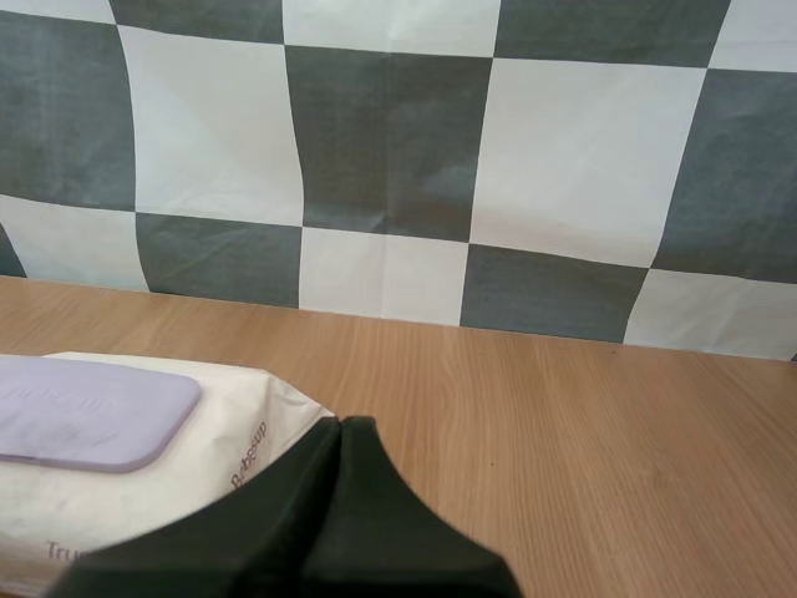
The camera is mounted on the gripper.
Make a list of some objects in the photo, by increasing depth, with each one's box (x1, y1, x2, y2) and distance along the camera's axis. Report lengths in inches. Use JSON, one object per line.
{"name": "white wipes package", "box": [0, 353, 331, 596], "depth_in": 9.2}
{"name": "black and white checkered cloth", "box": [0, 0, 797, 359], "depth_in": 15.1}

